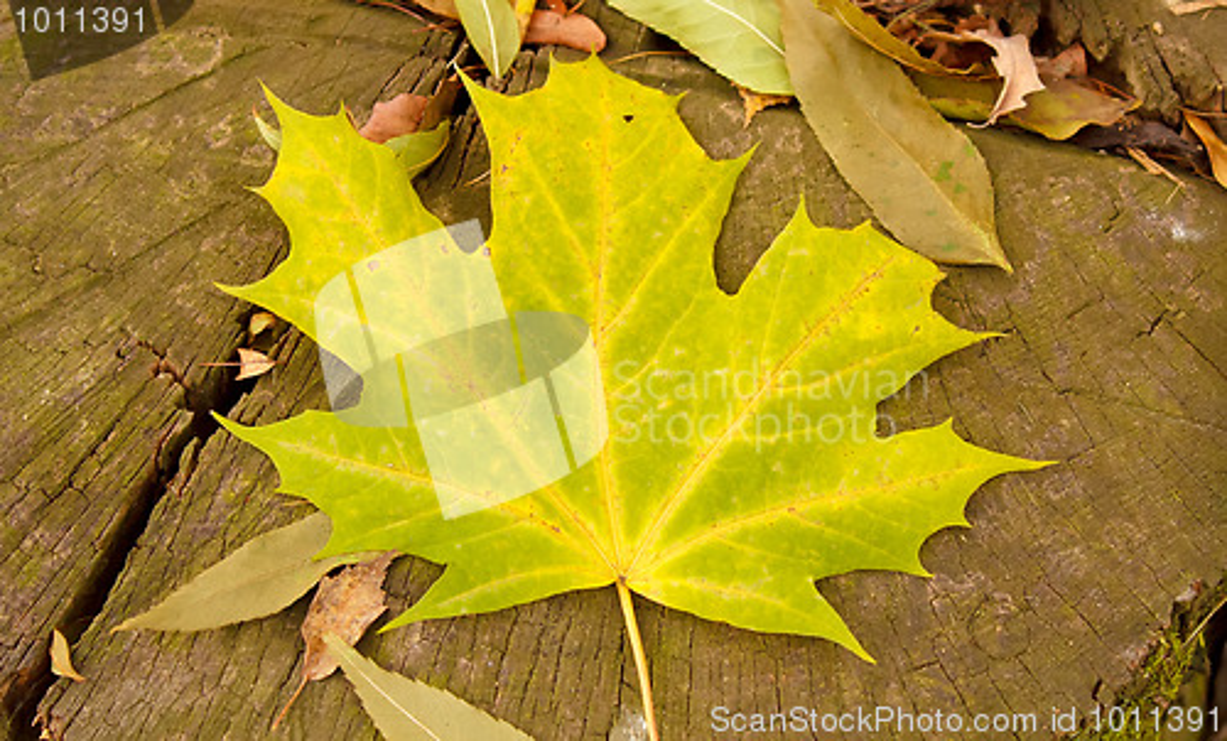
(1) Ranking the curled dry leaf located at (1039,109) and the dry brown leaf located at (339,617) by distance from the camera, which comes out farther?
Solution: The curled dry leaf is more distant.
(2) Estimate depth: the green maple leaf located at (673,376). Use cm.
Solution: Around 24.5 centimetres.
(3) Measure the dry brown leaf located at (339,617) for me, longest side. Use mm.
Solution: Estimated 39 millimetres.
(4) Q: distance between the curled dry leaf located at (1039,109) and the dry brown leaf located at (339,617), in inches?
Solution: I'd say 7.1 inches.
